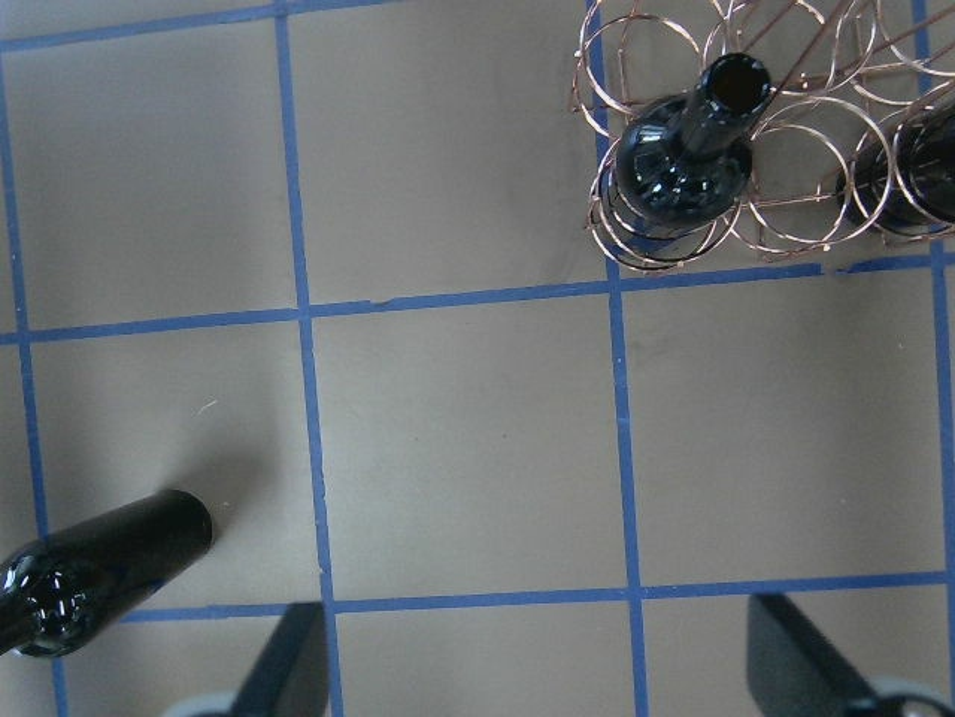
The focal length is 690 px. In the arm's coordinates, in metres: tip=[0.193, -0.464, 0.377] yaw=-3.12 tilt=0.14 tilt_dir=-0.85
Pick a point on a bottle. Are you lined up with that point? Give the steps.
Bottle: pixel (70, 581)
Where the gripper would land: (542, 438)
Error right in the image ≈ -0.277 m
Error up in the image ≈ -0.066 m
Image right, in the arm's axes = (cos(yaw), sin(yaw)) = (cos(-3.12), sin(-3.12)) = (-1.000, -0.022)
Image up, in the arm's axes = (-sin(yaw), cos(yaw)) = (0.022, -1.000)
Move = error right * image right + error up * image up = -0.277 * (-1.000, -0.022) + (-0.066) * (0.022, -1.000) = (0.276, 0.072) m
Goal = tip + move = (0.193, -0.464) + (0.276, 0.072) = (0.469, -0.392) m
Length of the move = sqrt(0.276^2 + 0.072^2) = 0.285 m
Lined up (within 0.02 m)? 0.285 >= 0.02, so no
